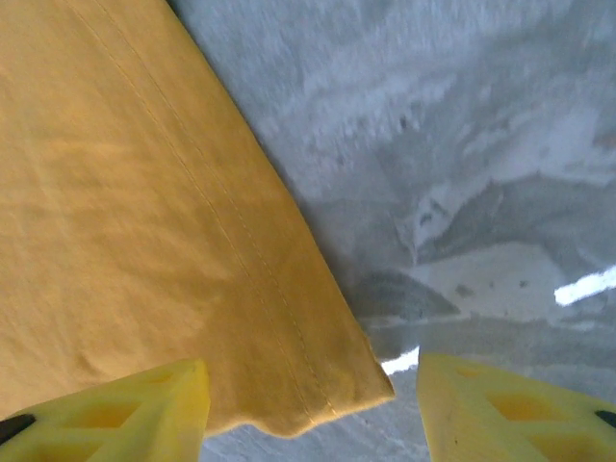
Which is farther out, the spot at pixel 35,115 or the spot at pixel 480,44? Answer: spot at pixel 35,115
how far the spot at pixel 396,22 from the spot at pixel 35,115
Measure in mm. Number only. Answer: 113
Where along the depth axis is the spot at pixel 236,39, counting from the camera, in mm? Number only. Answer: 92
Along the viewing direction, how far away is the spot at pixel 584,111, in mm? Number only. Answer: 74
